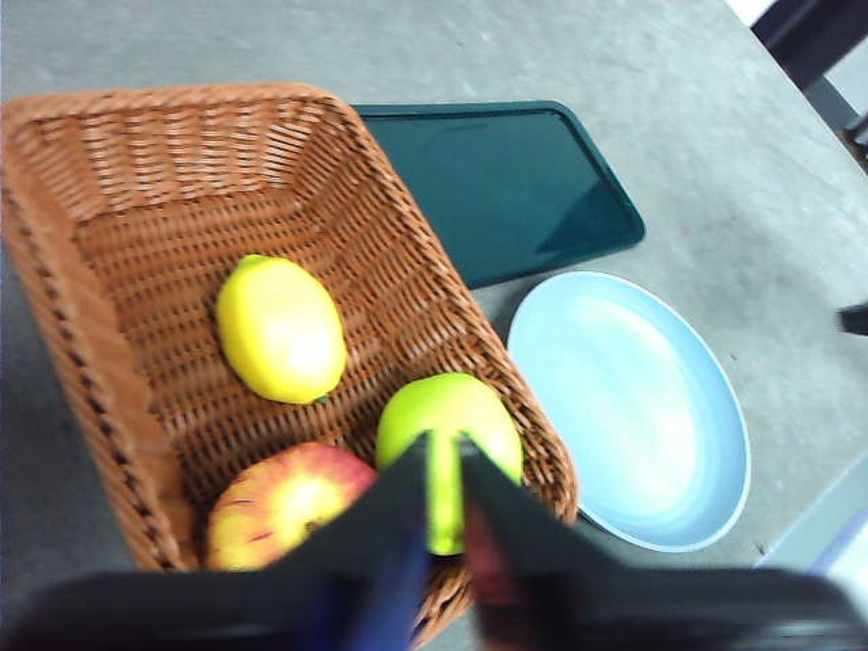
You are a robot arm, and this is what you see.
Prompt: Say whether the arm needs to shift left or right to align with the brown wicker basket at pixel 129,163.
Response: left

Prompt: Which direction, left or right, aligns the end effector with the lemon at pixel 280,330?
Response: left

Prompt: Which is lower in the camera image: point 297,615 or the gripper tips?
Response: point 297,615

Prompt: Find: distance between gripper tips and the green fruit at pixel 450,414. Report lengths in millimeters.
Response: approx. 149 millimeters

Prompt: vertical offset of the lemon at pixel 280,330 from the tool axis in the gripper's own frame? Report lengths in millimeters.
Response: down: 28 millimeters

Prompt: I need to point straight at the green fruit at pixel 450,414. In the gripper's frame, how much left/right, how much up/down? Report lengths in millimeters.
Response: right: 3 millimeters, then down: 65 millimeters

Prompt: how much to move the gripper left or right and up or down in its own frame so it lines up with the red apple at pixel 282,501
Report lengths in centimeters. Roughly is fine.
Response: left: 6 centimeters, then down: 7 centimeters

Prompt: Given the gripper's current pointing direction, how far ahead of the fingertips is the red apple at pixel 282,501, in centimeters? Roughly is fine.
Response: approx. 8 centimeters

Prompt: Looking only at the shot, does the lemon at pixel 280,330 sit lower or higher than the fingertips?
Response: higher

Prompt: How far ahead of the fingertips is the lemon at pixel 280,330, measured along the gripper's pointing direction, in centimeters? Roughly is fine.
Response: approx. 15 centimeters

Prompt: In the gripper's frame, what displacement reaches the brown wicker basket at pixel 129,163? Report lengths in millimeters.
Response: left: 165 millimeters, then up: 38 millimeters, then forward: 219 millimeters

